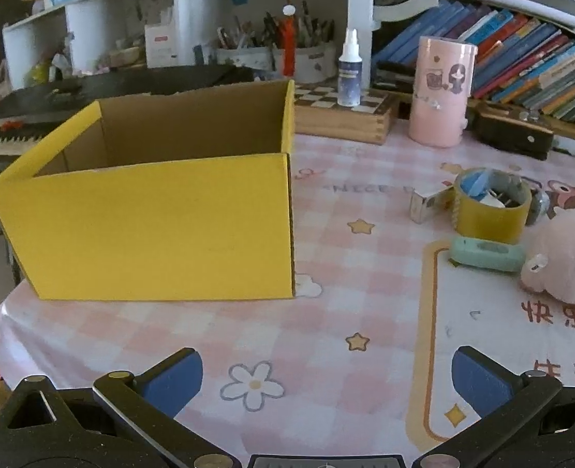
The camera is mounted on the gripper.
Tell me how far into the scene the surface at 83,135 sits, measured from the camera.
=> 14.1 in
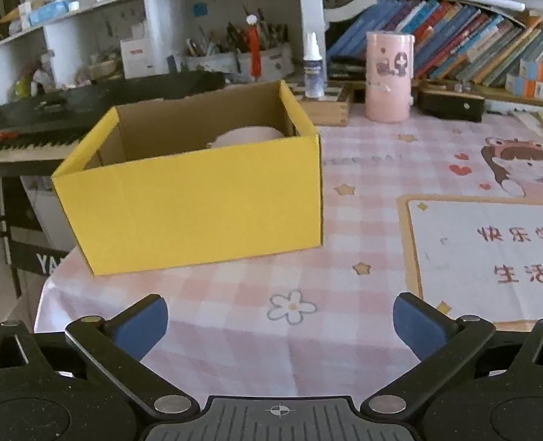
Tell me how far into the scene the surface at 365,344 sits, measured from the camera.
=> 10.0 in
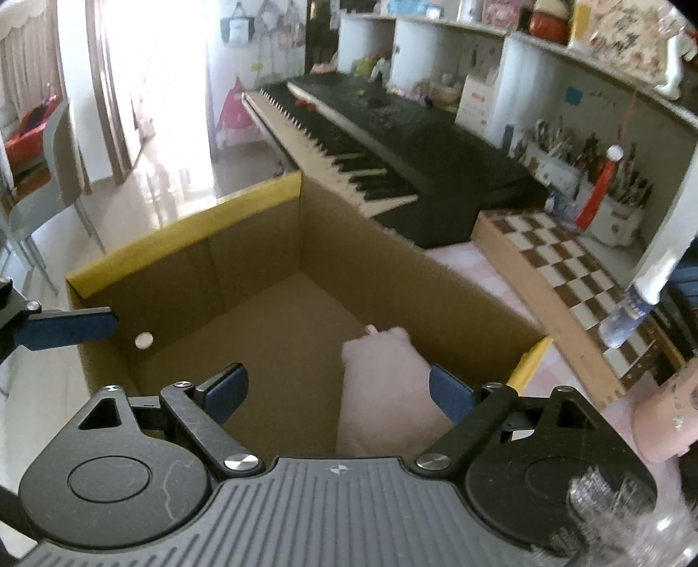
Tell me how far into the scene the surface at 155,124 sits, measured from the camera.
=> 99.9 in
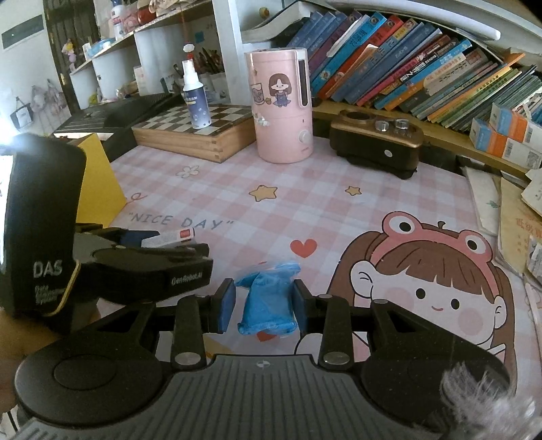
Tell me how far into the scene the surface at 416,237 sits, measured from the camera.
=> 8.7 in
